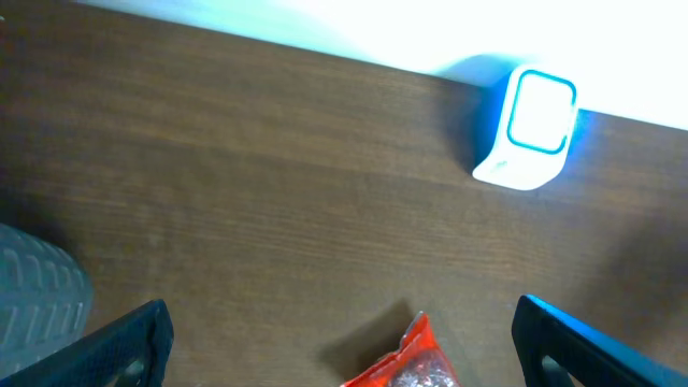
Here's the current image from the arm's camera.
If I poke the glowing barcode scanner on its left side, will it slide toward the centre of the photo?
Answer:
no
For the glowing barcode scanner to come late in a sideways sweep across the picture, which side should the sweep start on, right or left?
Answer:
left
Which of the glowing barcode scanner or the red crinkly plastic snack packet at column 414, row 367 survives longer if the picture is cropped downward from its top?
Answer:
the red crinkly plastic snack packet
